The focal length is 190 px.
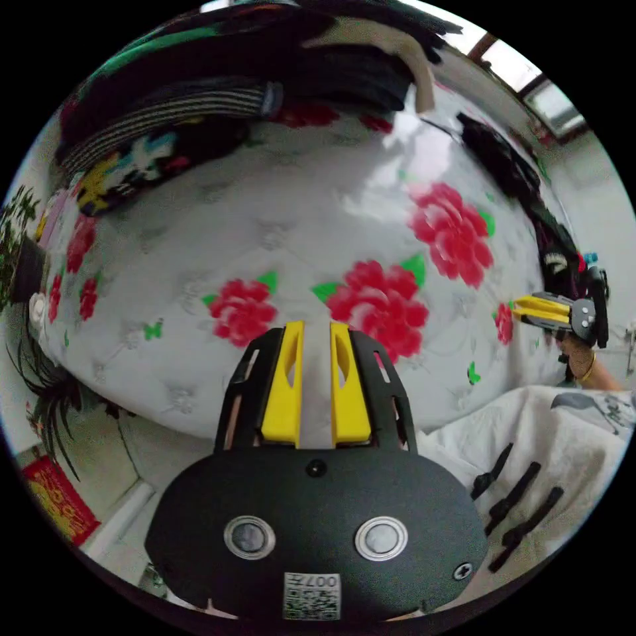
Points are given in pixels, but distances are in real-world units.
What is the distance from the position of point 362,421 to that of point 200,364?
214 millimetres

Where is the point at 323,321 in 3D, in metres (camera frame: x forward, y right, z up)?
(0.221, 0.004, 0.003)

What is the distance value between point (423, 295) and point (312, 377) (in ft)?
0.610

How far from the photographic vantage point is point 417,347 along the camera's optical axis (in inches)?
9.12

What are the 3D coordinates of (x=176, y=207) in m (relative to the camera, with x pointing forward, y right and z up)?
(0.207, -0.228, 0.185)

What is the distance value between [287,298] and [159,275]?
7.67 inches

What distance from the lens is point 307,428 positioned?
0.209 m

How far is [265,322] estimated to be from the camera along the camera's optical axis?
0.214 meters

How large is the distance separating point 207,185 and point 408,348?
38.9 centimetres

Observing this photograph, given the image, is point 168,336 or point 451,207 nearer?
point 168,336

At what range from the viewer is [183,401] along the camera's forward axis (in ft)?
0.636

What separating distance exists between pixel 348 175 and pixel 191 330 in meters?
0.319

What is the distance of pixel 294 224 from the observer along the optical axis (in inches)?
8.76

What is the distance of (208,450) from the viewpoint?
19.6cm

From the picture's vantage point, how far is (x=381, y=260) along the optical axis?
23.1 cm

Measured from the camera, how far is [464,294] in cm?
24.3

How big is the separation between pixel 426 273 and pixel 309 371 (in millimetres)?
212

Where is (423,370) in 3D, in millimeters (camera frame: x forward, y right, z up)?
(230, 143, -64)

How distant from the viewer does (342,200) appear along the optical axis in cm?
23.0
